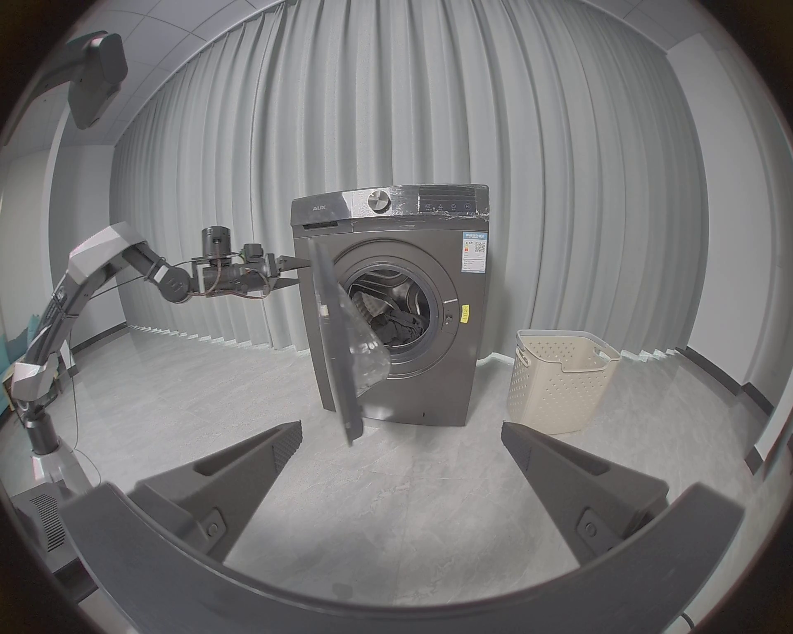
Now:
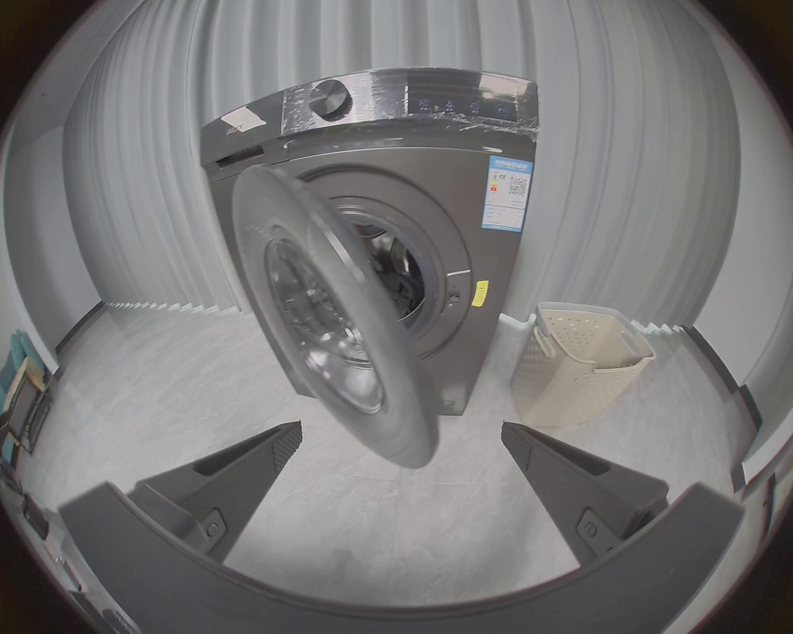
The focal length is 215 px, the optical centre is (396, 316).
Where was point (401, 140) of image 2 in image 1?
[415, 226]
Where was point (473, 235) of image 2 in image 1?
[457, 277]
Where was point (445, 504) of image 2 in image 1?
[451, 494]
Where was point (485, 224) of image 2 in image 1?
[463, 270]
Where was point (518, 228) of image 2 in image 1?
[483, 271]
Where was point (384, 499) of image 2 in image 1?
[397, 490]
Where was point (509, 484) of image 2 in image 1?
[508, 479]
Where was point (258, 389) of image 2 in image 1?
[288, 405]
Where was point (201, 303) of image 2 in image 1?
[234, 337]
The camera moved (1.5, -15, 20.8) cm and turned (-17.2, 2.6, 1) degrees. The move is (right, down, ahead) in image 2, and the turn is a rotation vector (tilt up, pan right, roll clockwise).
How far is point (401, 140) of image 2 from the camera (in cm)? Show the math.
In image 1: (415, 226)
Lens distortion: too large to triangulate
Depth ~ 24.8 cm
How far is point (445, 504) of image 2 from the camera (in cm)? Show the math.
In image 1: (451, 494)
Lens distortion: too large to triangulate
Depth ~ 45.6 cm
